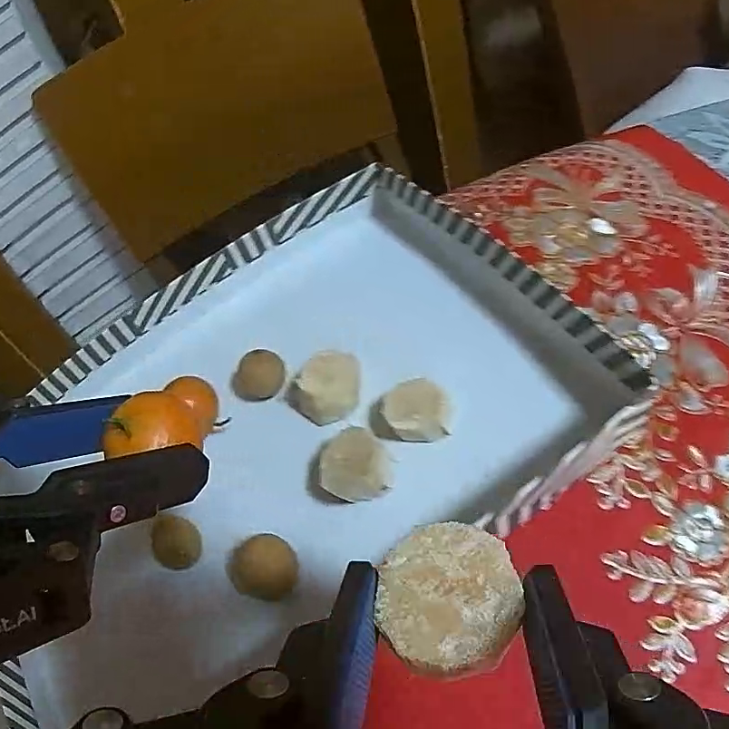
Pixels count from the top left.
Measured against the pale round slice at (451,600), does the pale peeled fruit chunk at (325,387) sit left or right in the frame?
left
Which way in the image, up or down, should the robot move the pale round slice at (451,600) to put it at the pale peeled fruit chunk at (325,387)?
up
Based on the photo, is the pale peeled fruit chunk at (325,387) too wide to grip with fingers that open to 1 cm? Yes or no?
Yes.
Would a robot that picked up the pale peeled fruit chunk at (325,387) and carried it to the pale round slice at (451,600) need to move it farther from the camera or closer to the camera?
closer
